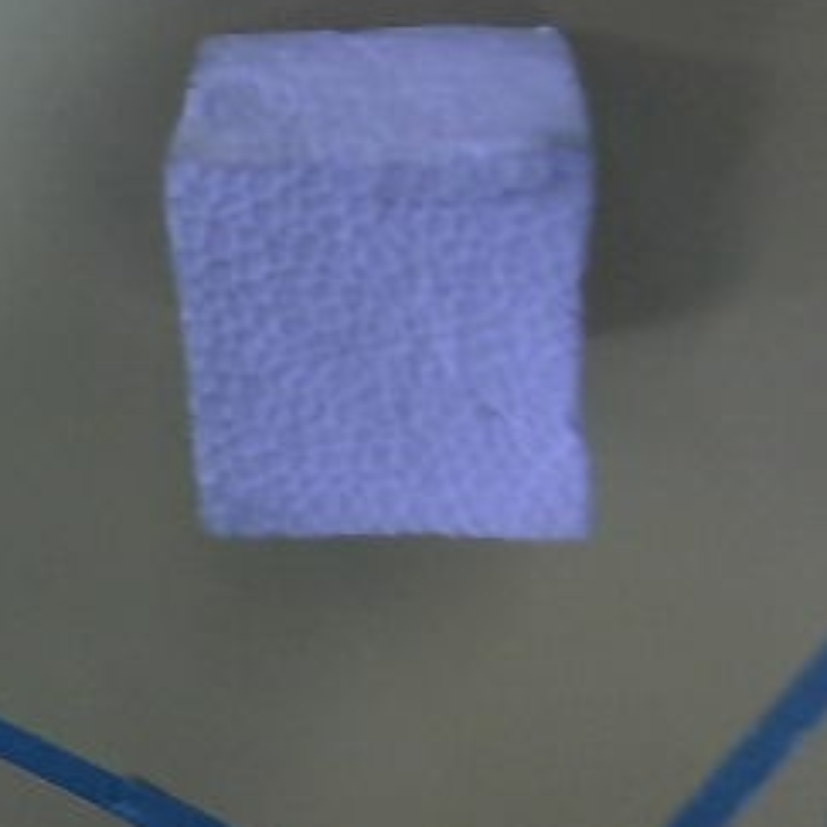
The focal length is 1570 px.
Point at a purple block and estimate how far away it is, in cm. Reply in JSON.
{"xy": [386, 287], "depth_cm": 20.6}
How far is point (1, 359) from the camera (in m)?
0.290
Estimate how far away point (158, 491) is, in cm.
29.7
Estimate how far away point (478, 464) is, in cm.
21.3
